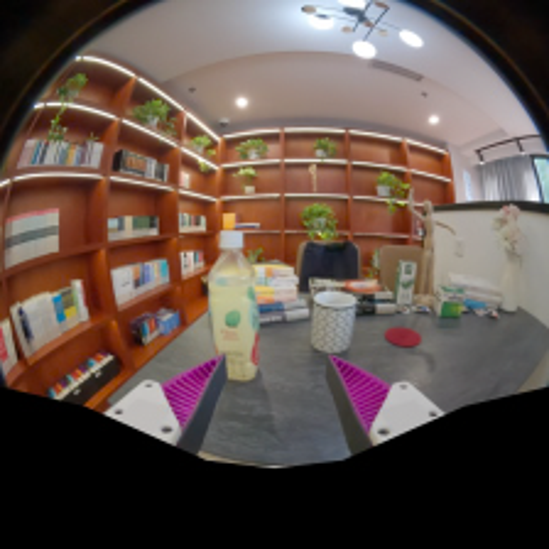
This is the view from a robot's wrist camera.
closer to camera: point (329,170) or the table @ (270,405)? The table @ (270,405).
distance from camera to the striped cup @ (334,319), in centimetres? ~34.9 cm.
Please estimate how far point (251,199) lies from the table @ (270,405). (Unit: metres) ~2.679 m.
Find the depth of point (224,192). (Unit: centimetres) ~268.9 cm.
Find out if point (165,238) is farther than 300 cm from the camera No.
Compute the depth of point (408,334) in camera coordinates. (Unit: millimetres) ~394 mm.
